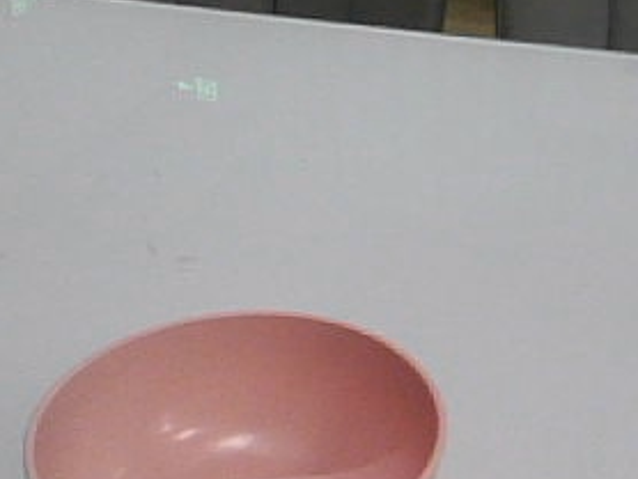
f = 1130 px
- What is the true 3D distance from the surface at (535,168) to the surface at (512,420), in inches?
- about 10.0 inches
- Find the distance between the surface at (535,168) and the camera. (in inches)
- about 26.6 inches
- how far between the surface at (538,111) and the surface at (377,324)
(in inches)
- about 11.3 inches
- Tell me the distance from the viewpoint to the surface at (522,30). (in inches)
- about 47.5 inches
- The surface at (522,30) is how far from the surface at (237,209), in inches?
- about 26.1 inches
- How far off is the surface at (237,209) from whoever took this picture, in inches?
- about 24.9 inches
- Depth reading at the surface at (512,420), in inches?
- about 18.0 inches
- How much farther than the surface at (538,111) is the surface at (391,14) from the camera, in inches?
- about 21.2 inches
